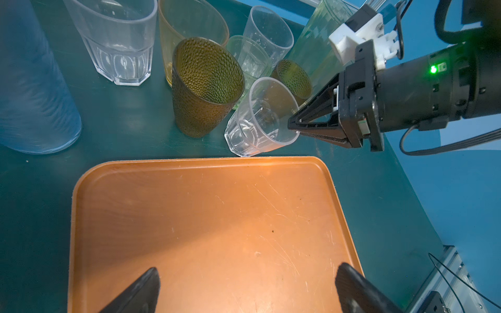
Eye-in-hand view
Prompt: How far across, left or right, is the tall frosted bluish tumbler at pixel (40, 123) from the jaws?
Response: Just about 16.8cm to the left.

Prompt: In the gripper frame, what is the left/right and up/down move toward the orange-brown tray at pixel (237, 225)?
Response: The gripper should go 1.1cm to the left and 8.0cm down.

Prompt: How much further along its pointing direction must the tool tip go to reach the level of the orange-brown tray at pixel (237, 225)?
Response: The orange-brown tray at pixel (237, 225): 12.2cm.

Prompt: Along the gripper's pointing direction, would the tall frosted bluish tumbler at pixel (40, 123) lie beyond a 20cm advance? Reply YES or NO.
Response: NO

